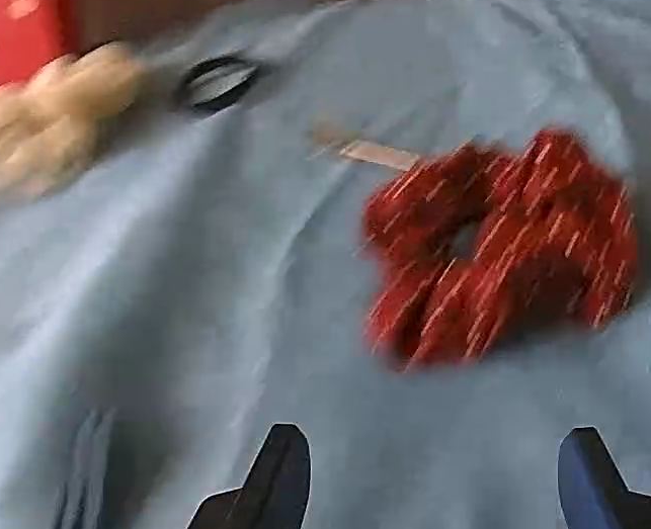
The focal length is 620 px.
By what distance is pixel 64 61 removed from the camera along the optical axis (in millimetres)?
357

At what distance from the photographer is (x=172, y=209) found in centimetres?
26.9

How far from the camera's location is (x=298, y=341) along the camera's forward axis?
216mm

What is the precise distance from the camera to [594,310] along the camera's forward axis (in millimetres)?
182

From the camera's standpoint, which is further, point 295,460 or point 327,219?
point 327,219

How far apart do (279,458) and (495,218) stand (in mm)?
113

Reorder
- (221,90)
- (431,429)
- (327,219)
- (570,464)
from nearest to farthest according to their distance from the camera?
(570,464) → (431,429) → (327,219) → (221,90)

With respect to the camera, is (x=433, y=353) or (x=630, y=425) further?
(x=433, y=353)

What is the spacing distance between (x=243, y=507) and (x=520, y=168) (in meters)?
0.141

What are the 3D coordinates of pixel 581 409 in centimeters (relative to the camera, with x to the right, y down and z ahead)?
(7.5, 4.3, 17.0)

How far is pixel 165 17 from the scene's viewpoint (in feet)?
1.524

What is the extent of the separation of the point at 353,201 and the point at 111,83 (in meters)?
0.171

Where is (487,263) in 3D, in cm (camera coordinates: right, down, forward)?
(4.8, 0.0, 18.1)

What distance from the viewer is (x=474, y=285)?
7.18 inches

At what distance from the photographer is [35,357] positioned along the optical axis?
0.755 feet

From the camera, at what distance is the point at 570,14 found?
312 millimetres

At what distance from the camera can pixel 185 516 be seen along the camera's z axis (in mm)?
183

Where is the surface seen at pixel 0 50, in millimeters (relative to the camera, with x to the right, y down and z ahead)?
(-247, -156, 398)

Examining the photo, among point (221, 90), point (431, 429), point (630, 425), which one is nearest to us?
point (630, 425)

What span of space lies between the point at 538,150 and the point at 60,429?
19.2 cm

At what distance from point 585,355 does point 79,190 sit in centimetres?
25.7

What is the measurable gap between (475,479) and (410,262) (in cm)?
7.2

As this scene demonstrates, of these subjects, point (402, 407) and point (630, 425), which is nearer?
point (630, 425)
